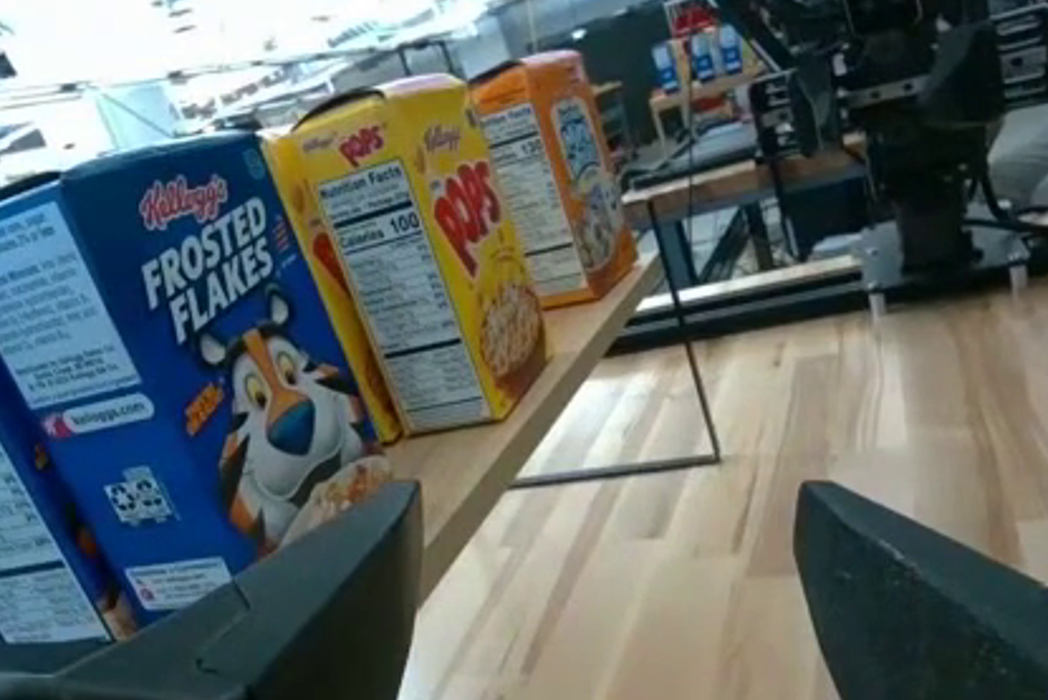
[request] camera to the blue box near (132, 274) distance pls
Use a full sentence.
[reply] The distance from the camera to the blue box near (132, 274) is 17.6cm.
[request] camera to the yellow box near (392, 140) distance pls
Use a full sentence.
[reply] The distance from the camera to the yellow box near (392, 140) is 27.1cm.
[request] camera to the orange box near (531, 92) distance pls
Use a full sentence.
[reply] The distance from the camera to the orange box near (531, 92) is 39.8cm.
